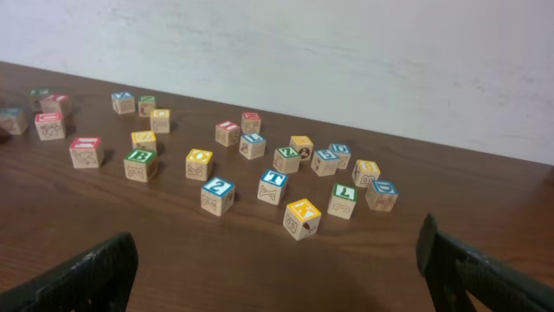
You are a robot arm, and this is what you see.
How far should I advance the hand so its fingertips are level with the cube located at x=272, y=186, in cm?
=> Around 23.0 centimeters.
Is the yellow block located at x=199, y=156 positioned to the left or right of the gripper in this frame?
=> Left.
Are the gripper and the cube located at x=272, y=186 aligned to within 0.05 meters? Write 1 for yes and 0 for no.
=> 0
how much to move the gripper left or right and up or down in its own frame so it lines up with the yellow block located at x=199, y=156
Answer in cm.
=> Left 10.2 centimeters and down 8.7 centimeters.
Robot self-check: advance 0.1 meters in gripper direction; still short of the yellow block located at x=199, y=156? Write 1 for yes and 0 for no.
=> 1
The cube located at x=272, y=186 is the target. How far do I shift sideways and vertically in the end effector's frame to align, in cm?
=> Left 0.4 centimeters and down 11.0 centimeters.
